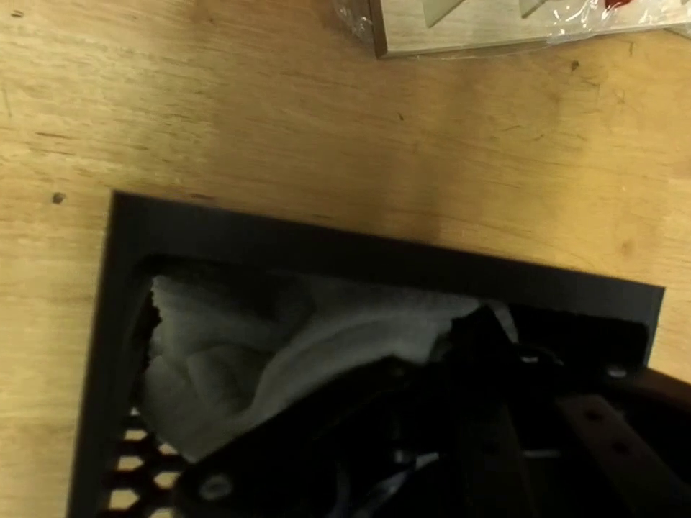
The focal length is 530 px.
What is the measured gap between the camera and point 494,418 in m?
0.095

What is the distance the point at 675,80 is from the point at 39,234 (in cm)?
32.7

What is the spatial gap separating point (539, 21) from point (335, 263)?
19.6 cm

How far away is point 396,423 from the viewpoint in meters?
0.118

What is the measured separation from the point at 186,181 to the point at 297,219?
1.96 inches

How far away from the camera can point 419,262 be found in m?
0.117

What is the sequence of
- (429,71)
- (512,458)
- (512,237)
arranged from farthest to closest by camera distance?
1. (512,237)
2. (429,71)
3. (512,458)

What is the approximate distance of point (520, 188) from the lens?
270mm

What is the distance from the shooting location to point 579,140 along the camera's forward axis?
10.88 inches

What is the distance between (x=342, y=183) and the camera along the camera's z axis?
0.244 meters

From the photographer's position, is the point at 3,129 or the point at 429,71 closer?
the point at 3,129

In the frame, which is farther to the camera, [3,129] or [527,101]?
[527,101]

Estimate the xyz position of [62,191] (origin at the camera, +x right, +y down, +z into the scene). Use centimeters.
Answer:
(-11.1, -2.7, 21.4)

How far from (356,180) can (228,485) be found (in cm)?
17.7

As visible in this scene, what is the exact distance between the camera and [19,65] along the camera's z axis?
20.4 centimetres

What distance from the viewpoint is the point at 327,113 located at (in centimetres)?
23.8

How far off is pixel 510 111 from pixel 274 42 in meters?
0.120

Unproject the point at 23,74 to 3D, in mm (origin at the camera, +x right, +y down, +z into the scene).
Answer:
(-121, -69, 205)

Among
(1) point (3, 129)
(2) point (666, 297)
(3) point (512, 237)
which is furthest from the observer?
(2) point (666, 297)

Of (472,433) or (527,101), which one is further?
(527,101)

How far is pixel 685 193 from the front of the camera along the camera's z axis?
0.302 m

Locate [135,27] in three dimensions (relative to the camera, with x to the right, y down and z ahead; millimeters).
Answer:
(-82, -91, 213)

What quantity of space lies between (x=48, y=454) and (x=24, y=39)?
6.50 inches
